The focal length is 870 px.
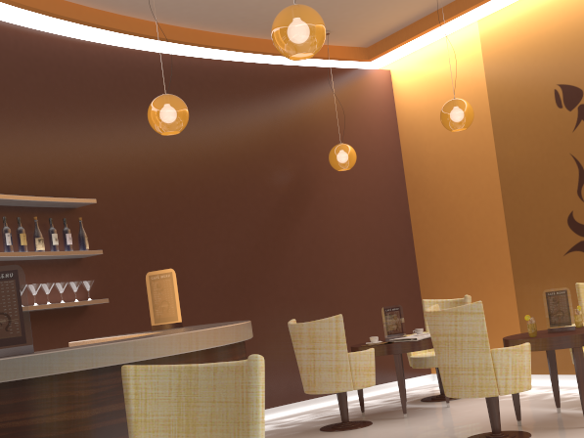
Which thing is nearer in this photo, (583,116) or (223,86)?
(583,116)

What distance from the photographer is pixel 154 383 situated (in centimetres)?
339

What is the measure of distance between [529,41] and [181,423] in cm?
661

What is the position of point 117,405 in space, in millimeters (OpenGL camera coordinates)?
(-795, -850, -3909)

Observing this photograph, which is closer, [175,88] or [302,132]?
[175,88]

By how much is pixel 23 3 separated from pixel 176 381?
481 cm

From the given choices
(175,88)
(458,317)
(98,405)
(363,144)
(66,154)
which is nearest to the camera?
(98,405)

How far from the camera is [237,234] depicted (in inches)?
356

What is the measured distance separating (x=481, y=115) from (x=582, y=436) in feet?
14.2

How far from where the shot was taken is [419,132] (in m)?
10.2

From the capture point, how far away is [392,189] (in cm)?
1038

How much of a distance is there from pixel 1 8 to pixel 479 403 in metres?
5.47

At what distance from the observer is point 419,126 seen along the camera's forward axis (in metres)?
10.2

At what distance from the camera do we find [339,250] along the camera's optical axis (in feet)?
32.3

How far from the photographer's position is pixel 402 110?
10.5 meters

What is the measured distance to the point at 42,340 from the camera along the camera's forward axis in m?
7.07

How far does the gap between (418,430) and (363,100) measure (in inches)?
181

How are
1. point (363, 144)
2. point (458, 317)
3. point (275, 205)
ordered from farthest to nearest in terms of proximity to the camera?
1. point (363, 144)
2. point (275, 205)
3. point (458, 317)

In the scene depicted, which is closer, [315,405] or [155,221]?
[155,221]

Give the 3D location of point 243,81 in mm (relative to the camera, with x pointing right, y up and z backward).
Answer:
(-524, 1466, -9403)

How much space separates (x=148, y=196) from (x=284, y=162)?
6.01 feet

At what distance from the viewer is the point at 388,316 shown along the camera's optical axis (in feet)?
27.1

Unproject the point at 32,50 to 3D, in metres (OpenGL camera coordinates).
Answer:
(-2.22, 1.44, -7.54)
